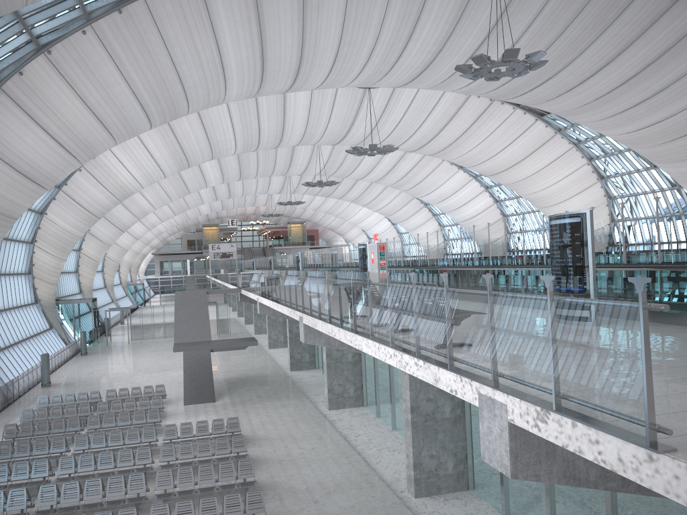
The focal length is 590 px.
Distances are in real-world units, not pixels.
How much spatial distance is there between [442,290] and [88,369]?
37169mm

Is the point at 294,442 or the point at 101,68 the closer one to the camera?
the point at 294,442

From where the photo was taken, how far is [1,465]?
1707 cm

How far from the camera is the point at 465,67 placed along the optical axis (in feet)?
84.3

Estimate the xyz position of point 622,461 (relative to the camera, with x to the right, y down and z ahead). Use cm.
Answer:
(183, 134, 391)

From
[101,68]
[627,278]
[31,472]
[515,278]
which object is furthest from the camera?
[101,68]

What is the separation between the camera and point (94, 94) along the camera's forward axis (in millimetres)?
26490

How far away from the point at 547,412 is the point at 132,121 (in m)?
28.9

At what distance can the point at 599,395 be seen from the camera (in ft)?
13.4

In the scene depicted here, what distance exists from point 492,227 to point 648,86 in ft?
76.2

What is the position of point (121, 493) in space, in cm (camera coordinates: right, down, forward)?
(-576, 613, 1542)

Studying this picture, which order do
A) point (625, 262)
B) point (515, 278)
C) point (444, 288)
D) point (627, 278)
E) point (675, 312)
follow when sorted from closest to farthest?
1. point (627, 278)
2. point (515, 278)
3. point (444, 288)
4. point (675, 312)
5. point (625, 262)

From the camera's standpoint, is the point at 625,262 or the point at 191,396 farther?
the point at 191,396

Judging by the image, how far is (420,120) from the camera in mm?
49428

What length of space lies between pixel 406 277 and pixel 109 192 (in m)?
42.4

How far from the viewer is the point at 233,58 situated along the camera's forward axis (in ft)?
93.8

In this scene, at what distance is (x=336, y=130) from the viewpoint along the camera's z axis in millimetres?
49963

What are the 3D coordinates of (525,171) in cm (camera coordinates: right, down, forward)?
(1670, -790, 5455)

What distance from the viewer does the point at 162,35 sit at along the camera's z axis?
2561 cm

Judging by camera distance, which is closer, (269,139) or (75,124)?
(75,124)

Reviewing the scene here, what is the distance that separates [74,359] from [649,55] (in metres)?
42.5

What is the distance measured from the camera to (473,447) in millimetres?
15705

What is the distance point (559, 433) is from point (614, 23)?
3202 centimetres
